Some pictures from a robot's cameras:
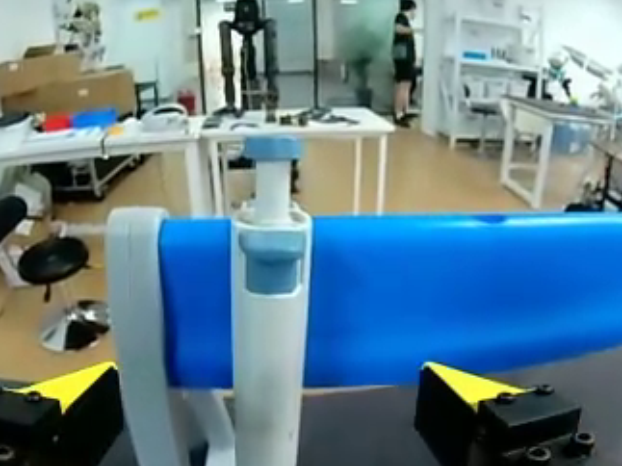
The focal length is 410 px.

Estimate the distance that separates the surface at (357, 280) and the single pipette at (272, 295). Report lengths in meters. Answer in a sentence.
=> Taking depth into account, the surface at (357, 280) and the single pipette at (272, 295) are 0.045 metres apart.
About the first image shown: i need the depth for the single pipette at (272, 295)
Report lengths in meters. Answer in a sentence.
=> The camera's distance to the single pipette at (272, 295) comes out to 0.116 metres.
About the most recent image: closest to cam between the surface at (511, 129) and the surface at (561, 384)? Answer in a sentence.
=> In the depth comparison of the surface at (511, 129) and the surface at (561, 384), the closer one is the surface at (561, 384).
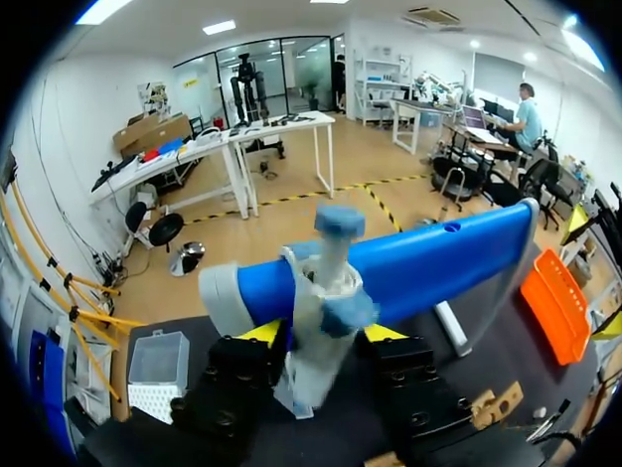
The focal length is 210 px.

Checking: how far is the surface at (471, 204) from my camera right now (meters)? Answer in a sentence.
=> By my estimate, the surface at (471, 204) is 1.770 metres from the camera.
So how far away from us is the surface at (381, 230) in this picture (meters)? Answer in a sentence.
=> The scene depth at the surface at (381, 230) is 1.595 metres.
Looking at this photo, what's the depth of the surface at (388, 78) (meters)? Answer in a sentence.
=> In this image, the depth of the surface at (388, 78) is roughly 3.327 metres.
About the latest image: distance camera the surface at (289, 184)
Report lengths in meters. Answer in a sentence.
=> Looking through the camera, the surface at (289, 184) is about 2.209 metres away.
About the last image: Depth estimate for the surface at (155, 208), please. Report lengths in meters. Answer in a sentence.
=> The surface at (155, 208) is at a depth of 1.601 metres.
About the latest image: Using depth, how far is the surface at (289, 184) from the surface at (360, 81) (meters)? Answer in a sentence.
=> The segment joining the surface at (289, 184) and the surface at (360, 81) has a length of 3.119 metres.
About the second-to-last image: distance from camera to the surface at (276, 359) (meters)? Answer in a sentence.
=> Along the camera's viewing axis, the surface at (276, 359) is 0.120 metres out.
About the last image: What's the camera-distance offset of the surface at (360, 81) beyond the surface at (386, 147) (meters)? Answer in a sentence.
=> The depth of the surface at (360, 81) minus the depth of the surface at (386, 147) comes out to 0.603 metres.
